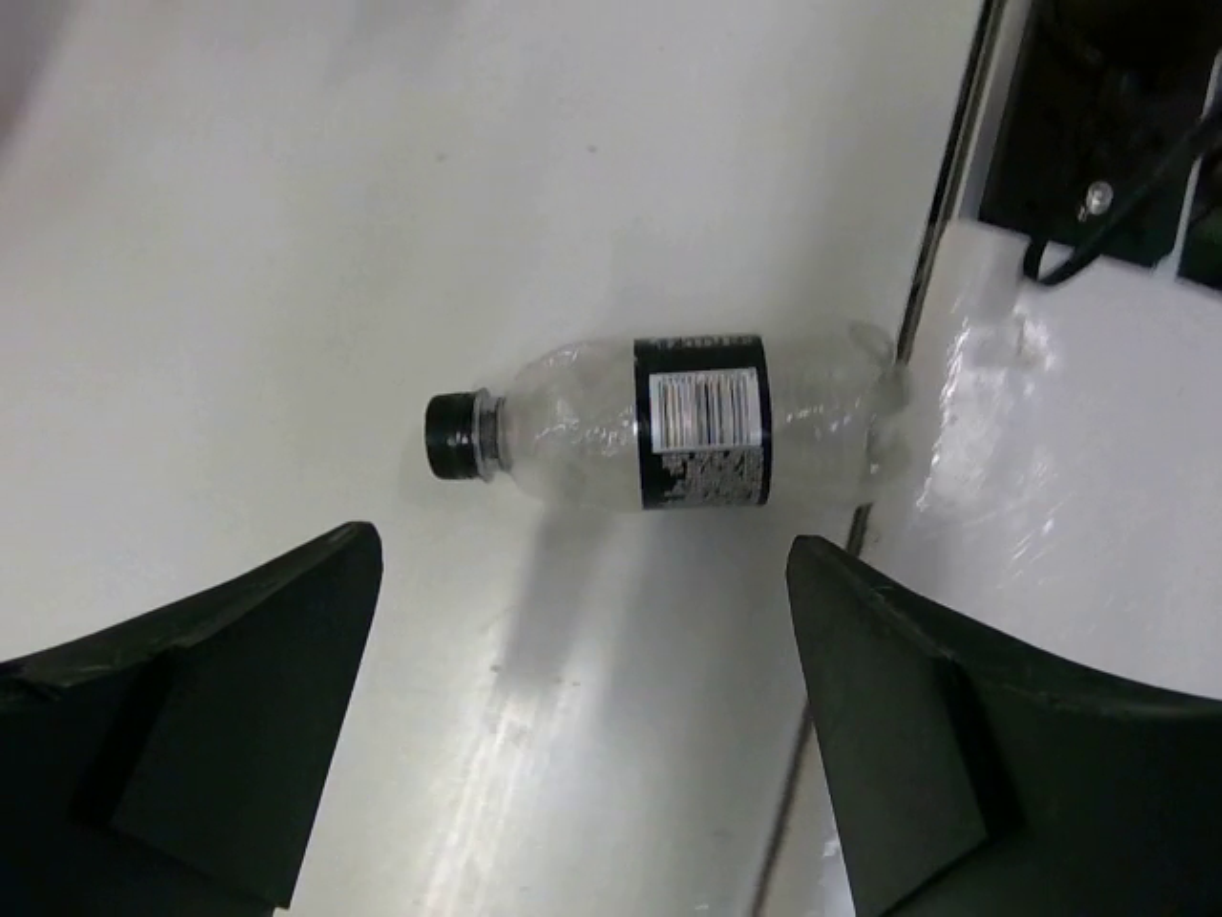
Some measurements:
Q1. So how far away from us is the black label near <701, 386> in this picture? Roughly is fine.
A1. 9 inches

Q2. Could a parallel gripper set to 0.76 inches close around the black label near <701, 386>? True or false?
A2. false

